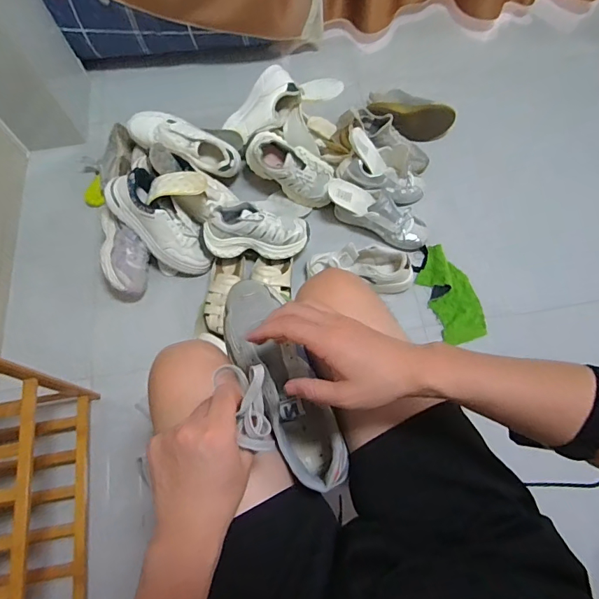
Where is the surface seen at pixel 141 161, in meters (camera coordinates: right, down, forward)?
(-0.388, -0.338, 1.060)

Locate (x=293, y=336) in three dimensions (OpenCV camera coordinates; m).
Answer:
(-0.006, 0.035, 0.404)

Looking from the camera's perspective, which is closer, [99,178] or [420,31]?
[99,178]

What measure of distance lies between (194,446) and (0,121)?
1.290 m

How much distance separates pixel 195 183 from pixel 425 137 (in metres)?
0.719

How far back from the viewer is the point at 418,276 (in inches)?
44.09

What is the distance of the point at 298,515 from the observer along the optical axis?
1.592 ft

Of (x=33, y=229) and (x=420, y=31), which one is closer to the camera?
(x=33, y=229)

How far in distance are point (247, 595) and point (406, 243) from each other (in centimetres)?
87.7

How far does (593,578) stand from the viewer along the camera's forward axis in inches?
33.36

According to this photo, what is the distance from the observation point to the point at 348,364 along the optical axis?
1.269ft

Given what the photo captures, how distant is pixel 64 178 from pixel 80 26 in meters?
0.453

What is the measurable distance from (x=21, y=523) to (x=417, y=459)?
0.653 metres

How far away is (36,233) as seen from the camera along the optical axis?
3.871 feet

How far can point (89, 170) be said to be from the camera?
1.300m

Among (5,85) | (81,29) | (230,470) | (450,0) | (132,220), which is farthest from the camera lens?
(450,0)

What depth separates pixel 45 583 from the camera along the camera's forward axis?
0.877m

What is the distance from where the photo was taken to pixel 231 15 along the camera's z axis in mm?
1269

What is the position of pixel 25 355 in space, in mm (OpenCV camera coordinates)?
(-639, 131, 1010)

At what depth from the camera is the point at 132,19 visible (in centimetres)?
125.8

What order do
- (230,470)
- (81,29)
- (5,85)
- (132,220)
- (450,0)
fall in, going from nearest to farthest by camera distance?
1. (230,470)
2. (132,220)
3. (5,85)
4. (81,29)
5. (450,0)

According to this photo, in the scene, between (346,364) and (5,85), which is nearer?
(346,364)

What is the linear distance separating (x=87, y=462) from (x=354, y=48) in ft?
4.809
